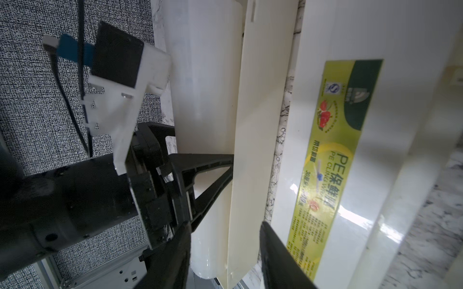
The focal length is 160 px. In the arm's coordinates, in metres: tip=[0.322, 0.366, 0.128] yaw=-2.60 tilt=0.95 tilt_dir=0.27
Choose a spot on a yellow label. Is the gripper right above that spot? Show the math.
Yellow label: at (349, 78)
Going straight down, the gripper lands at: (303, 188)
Gap right in the picture ≈ 0.024 m
Gap up in the picture ≈ 0.084 m
Picture right, in the arm's axes = (cos(yaw), sin(yaw)) = (cos(-2.60), sin(-2.60)) = (-0.857, -0.516)
Picture up, in the arm's axes = (-sin(yaw), cos(yaw)) = (0.516, -0.857)
Move = gap right * picture right + gap up * picture up = 0.024 * (-0.857, -0.516) + 0.084 * (0.516, -0.857) = (0.023, -0.084) m
Goal = tip + move = (0.322, 0.366) + (0.023, -0.084) = (0.345, 0.282) m
Distance to move = sqrt(0.023^2 + (-0.084)^2) = 0.087 m
Lined up (within 0.02 m)? 0.087 >= 0.02, so no
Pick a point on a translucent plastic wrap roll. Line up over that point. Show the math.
Translucent plastic wrap roll: at (203, 24)
Going straight down, the gripper lands at: (303, 188)
Gap right in the picture ≈ -0.056 m
Gap up in the picture ≈ 0.122 m
Picture right, in the arm's axes = (cos(yaw), sin(yaw)) = (cos(-2.60), sin(-2.60)) = (-0.857, -0.516)
Picture up, in the arm's axes = (-sin(yaw), cos(yaw)) = (0.516, -0.857)
Move = gap right * picture right + gap up * picture up = -0.056 * (-0.857, -0.516) + 0.122 * (0.516, -0.857) = (0.111, -0.076) m
Goal = tip + move = (0.322, 0.366) + (0.111, -0.076) = (0.433, 0.290) m
Distance to move = sqrt(0.111^2 + (-0.076)^2) = 0.135 m
Lined up already (within 0.02 m)? 0.135 >= 0.02, so no
